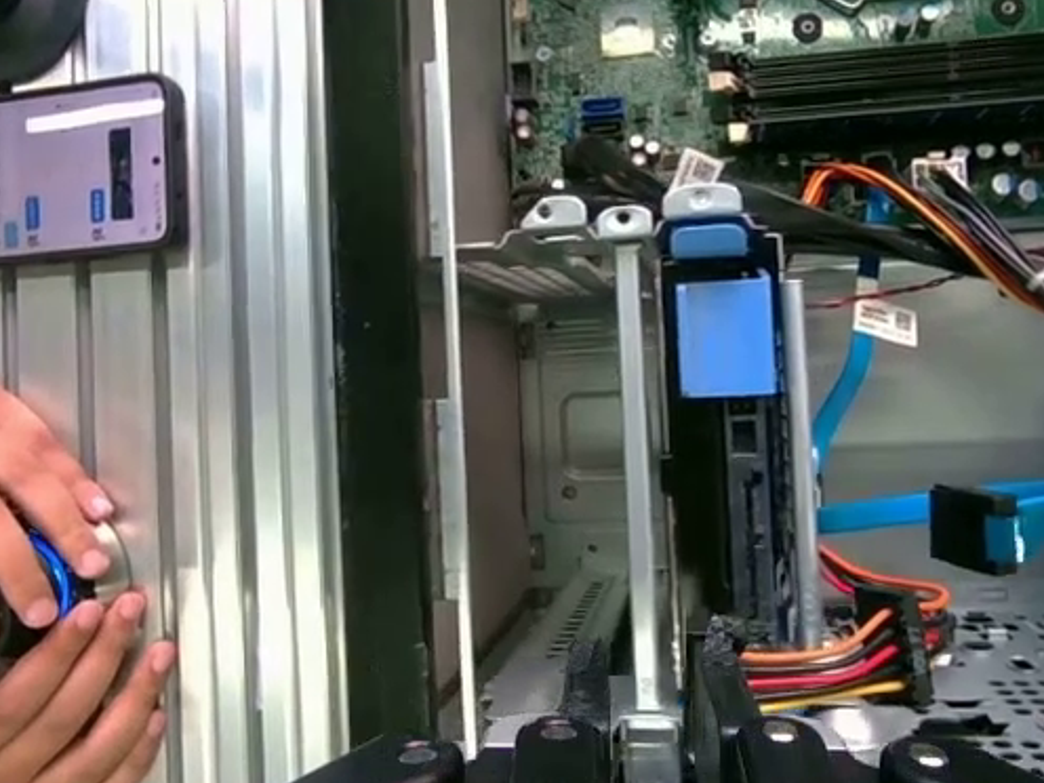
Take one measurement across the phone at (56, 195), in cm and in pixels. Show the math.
True size ≈ 7.8 cm
Endpoints: (46, 90), (63, 257)
Size in the image = √((63 - 46)² + (257 - 90)²) = 168 px
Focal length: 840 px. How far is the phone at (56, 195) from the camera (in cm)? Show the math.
Distance from the camera = focal length × true size / size in the image = 840 × 7.8 / 168 = 39.0 cm
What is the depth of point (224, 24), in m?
0.38
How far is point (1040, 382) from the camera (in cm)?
32.7
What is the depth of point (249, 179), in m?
0.38
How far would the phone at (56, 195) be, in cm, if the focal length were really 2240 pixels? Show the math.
Distance from the camera = focal length × true size / size in the image = 2240 × 7.8 / 168 = 104.0 cm
